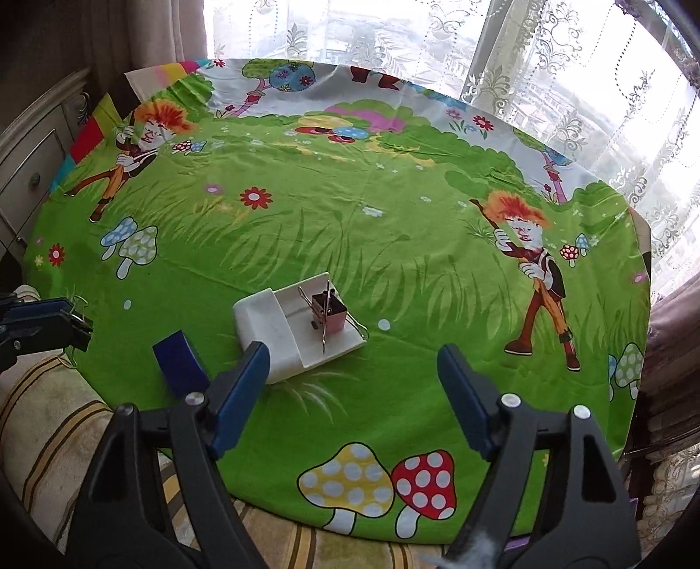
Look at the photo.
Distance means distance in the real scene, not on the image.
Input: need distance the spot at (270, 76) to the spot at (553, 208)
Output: approx 59.9 centimetres
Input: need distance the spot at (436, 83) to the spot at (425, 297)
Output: approx 48.5 centimetres
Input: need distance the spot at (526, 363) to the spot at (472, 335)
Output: approx 6.6 centimetres
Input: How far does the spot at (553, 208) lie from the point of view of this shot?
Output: About 35.0 centimetres.
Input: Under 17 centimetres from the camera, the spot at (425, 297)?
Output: No
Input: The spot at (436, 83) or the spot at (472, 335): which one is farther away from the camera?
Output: The spot at (436, 83), I'd say.
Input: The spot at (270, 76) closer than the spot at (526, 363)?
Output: No
